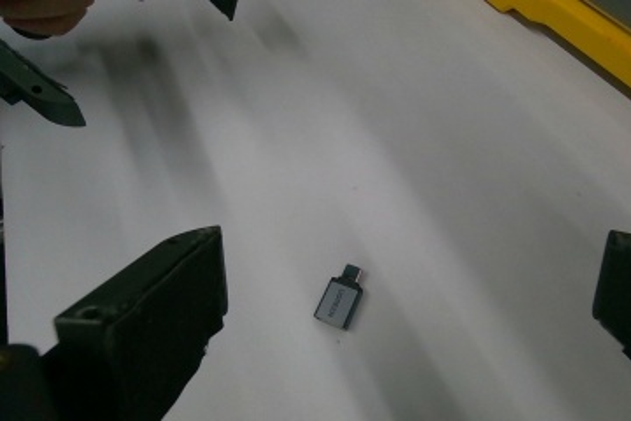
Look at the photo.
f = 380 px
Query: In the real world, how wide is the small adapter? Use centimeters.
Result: 1.5 centimetres
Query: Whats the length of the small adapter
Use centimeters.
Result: 2.6 centimetres
